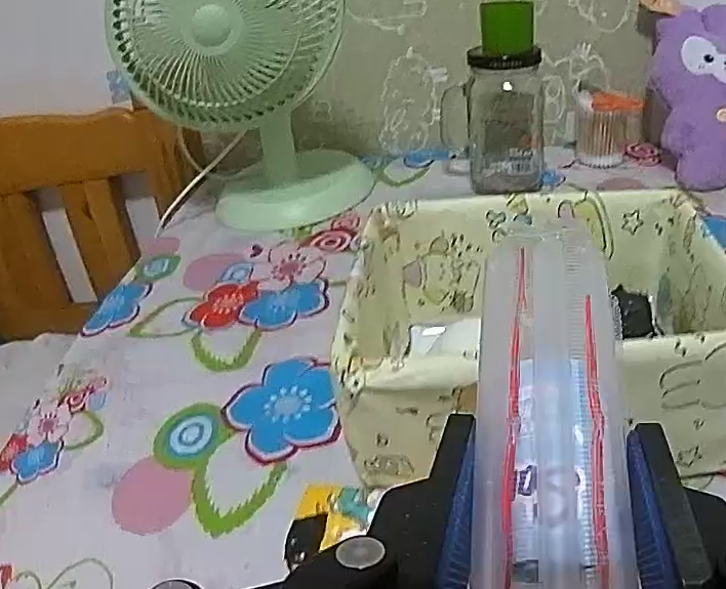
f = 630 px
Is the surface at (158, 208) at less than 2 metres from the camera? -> Yes.
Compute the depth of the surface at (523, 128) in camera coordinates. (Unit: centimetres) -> 57.8 centimetres.
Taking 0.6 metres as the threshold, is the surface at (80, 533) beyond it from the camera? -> No.
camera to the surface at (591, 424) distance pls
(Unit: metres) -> 0.096 metres.
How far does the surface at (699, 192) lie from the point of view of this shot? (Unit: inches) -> 22.1 inches.
